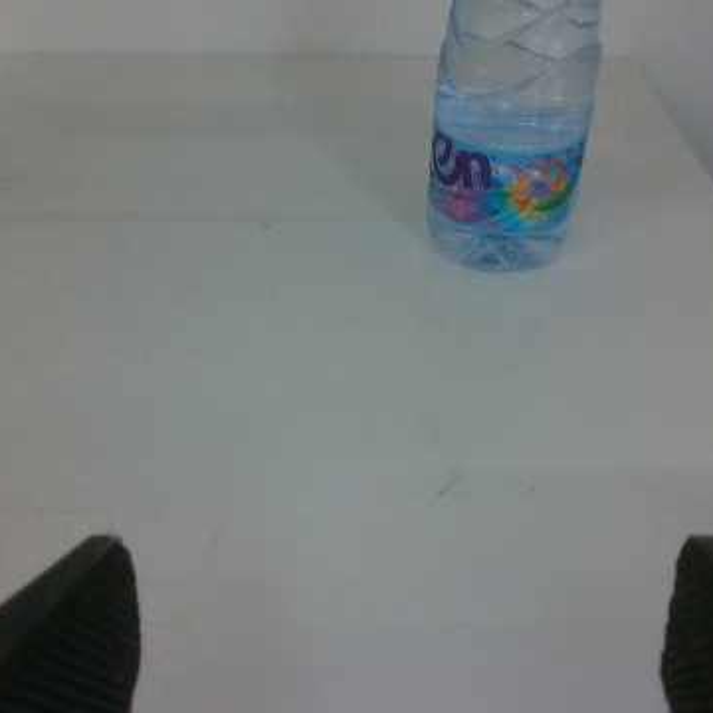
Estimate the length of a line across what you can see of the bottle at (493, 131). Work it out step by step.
Physical span ~ 6.0 cm
Endpoints: (434, 127), (584, 139)
Span in pixels = sqrt((584 - 434)**2 + (139 - 127)**2) = 150 px
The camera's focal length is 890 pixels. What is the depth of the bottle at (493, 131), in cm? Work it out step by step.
Depth = focal length * physical span / span in pixels = 890 * 6.0 / 150 = 35.6 cm
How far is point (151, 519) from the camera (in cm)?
28.8
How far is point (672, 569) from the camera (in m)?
0.275
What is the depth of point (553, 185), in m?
0.367
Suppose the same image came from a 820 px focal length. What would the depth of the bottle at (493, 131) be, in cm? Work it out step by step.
Depth = focal length * physical span / span in pixels = 820 * 6.0 / 150 = 32.8 cm
